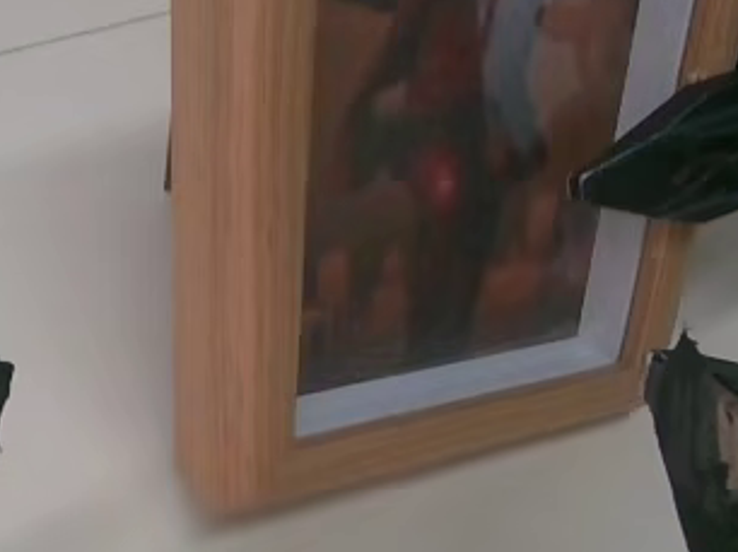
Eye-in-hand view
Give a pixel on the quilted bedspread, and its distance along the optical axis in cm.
Not in the image

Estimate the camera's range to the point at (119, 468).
19.0 cm

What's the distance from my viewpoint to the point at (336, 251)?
17.4 cm

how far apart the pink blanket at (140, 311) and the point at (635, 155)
Not found

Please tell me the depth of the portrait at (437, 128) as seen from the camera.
17.5 cm

